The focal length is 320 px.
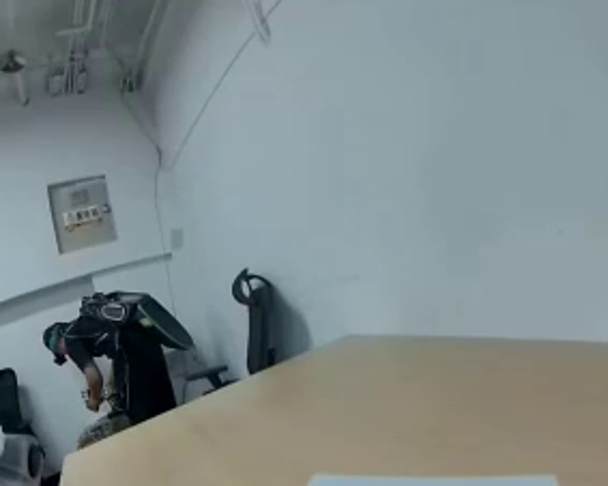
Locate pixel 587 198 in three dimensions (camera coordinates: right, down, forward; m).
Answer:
(0.601, -0.140, 0.576)

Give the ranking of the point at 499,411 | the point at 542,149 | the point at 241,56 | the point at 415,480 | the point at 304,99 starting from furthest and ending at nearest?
the point at 241,56 → the point at 304,99 → the point at 542,149 → the point at 499,411 → the point at 415,480

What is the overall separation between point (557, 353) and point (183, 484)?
80.0 cm

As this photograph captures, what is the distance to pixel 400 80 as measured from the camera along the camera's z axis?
0.95 m

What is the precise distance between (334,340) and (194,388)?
80.80 inches

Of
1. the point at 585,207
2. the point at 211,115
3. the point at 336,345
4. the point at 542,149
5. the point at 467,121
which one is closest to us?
the point at 585,207

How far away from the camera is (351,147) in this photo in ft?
3.73

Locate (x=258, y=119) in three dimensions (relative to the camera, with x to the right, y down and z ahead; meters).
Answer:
(-0.212, -0.579, 1.571)

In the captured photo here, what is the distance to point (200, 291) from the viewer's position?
256.3 centimetres

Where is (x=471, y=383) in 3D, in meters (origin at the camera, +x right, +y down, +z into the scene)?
(0.331, 0.263, 0.539)

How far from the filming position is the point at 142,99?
9.585 ft

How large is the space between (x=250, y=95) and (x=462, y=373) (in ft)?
5.00

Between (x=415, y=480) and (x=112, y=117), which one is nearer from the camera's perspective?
(x=415, y=480)

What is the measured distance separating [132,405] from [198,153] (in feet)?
5.61

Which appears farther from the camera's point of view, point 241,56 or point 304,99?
point 241,56

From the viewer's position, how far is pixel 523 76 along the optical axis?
66.9 centimetres

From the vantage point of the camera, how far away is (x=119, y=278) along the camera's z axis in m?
2.57

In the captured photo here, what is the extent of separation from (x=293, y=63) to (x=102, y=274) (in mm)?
2181

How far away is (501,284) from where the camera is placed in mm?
751

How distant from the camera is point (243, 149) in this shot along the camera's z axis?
1712 mm

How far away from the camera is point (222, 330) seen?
2364mm

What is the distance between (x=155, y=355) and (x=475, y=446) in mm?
2251

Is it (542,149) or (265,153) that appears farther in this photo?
(265,153)
